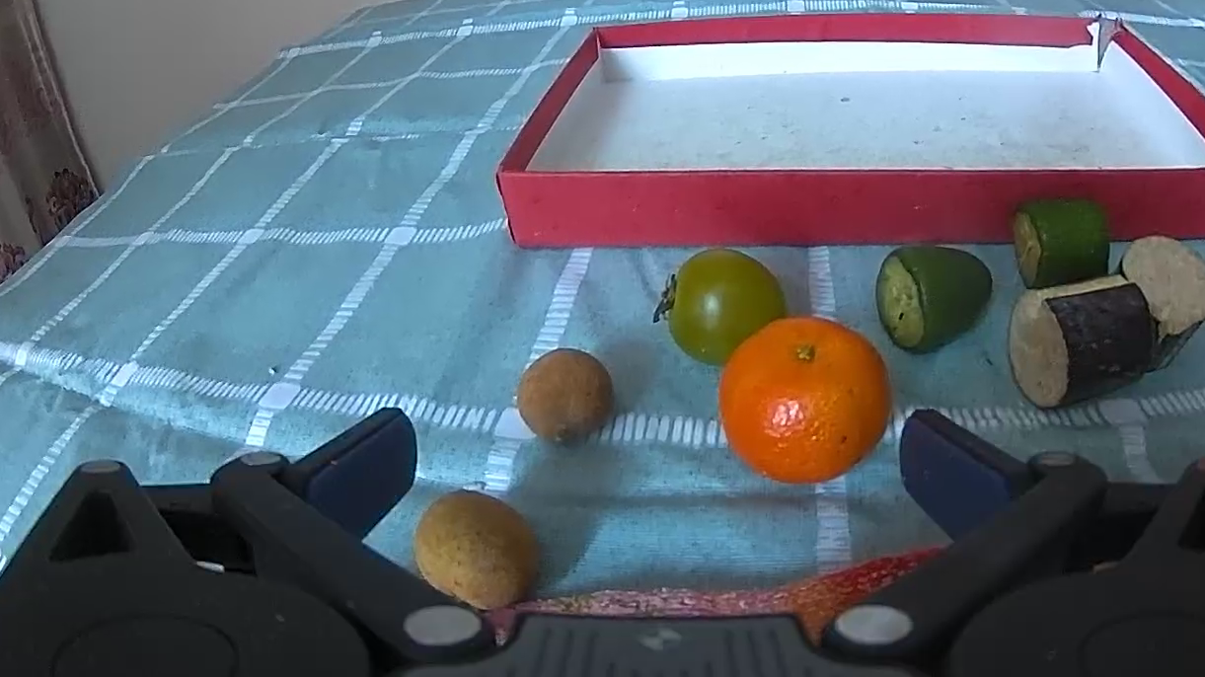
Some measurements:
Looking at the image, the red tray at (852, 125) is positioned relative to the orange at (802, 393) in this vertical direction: up.
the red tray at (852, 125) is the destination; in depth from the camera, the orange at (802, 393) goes farther
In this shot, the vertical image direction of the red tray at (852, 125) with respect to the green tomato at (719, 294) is up.
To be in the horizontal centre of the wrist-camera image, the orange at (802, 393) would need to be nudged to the left.
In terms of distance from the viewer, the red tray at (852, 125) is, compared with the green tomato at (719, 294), farther.
